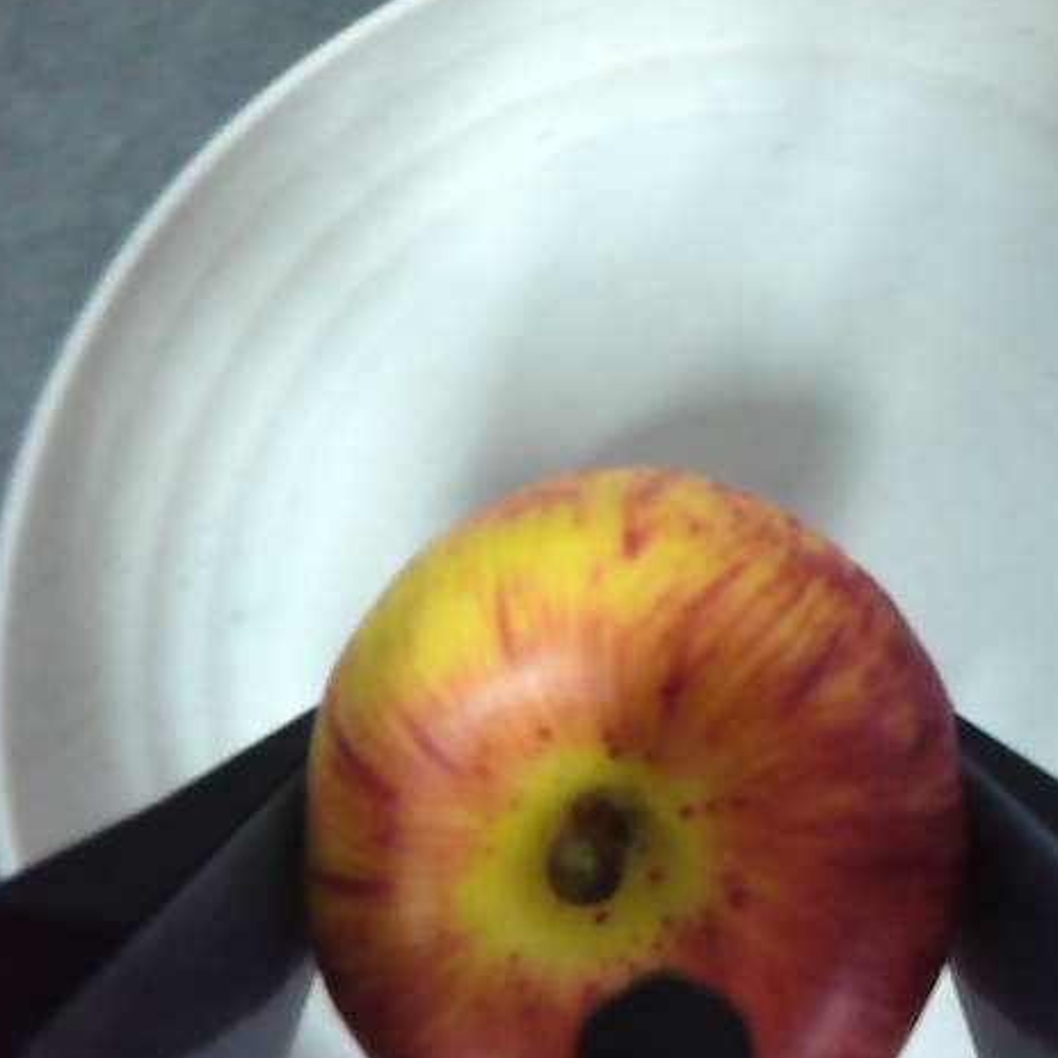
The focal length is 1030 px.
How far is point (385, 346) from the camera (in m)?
0.158
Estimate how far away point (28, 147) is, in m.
0.158
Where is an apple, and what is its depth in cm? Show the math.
Pixel: (636, 736)
Opposite edges: (309, 767), (958, 767)
Span in the image = 958 − 309 = 649 px
Actual span ≈ 5.9 cm
Depth = focal length × actual span / span in the image = 1030 × 5.9 / 649 = 9.4 cm
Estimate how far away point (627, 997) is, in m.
0.064
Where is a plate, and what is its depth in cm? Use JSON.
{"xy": [965, 261], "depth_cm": 15.9}
